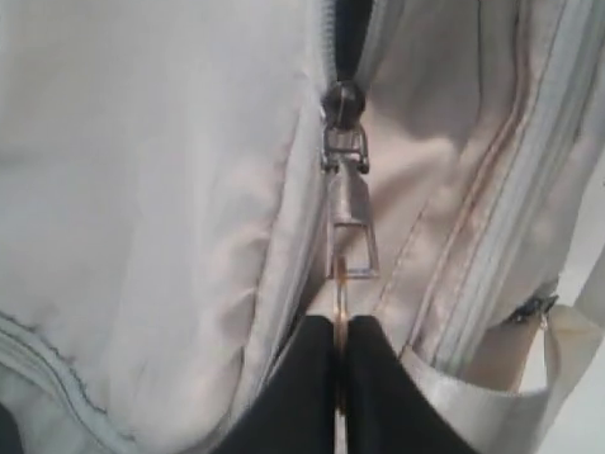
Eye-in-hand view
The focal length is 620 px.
Seen from the camera, the spot at [450, 435] lies at a depth of 7.8 cm.
Seen from the camera, the spot at [332, 358] lies at a depth of 10.0 cm.
Seen from the camera, the spot at [415, 426] lies at a depth of 8.0 cm.
Seen from the camera, the spot at [373, 449] lies at a depth of 7.5 cm.
Seen from the camera, the spot at [425, 431] lies at a depth of 7.9 cm.
Seen from the camera, the spot at [269, 441] lies at a depth of 7.8 cm.
